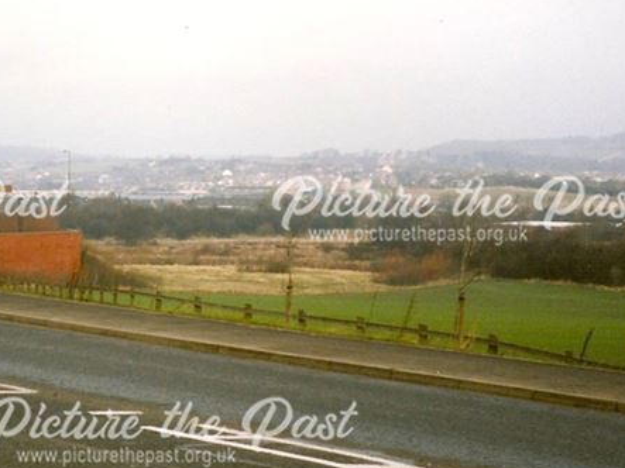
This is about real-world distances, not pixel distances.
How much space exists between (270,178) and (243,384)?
20.9m

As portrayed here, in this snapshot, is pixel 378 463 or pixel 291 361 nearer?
pixel 378 463

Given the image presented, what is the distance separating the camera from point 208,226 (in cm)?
3827

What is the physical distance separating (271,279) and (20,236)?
9.21 meters

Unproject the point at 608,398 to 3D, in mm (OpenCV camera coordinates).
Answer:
(3499, 1958, 14212)

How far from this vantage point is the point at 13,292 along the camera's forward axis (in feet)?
78.4

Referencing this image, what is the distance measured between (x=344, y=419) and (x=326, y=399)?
117 cm

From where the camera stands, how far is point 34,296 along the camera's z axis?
22440 mm

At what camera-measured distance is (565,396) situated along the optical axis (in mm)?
14229

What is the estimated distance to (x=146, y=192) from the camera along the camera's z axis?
39193 mm

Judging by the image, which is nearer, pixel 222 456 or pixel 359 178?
pixel 222 456

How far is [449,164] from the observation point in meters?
34.4

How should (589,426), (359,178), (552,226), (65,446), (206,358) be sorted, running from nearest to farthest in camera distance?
(65,446), (589,426), (206,358), (359,178), (552,226)

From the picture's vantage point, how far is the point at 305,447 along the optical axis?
420 inches

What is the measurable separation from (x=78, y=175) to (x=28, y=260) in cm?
755

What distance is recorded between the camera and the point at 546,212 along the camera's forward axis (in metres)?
32.0

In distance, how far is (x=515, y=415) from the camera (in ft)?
43.7

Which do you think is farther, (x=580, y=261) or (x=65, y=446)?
(x=580, y=261)

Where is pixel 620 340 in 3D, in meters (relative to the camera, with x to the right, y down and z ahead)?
(9.06, 3.16, 35.45)

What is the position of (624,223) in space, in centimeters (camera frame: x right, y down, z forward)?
(901, -32, 3468)

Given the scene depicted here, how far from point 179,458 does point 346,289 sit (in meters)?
30.1

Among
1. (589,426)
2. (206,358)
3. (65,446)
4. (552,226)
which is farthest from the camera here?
(552,226)

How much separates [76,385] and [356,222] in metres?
20.3
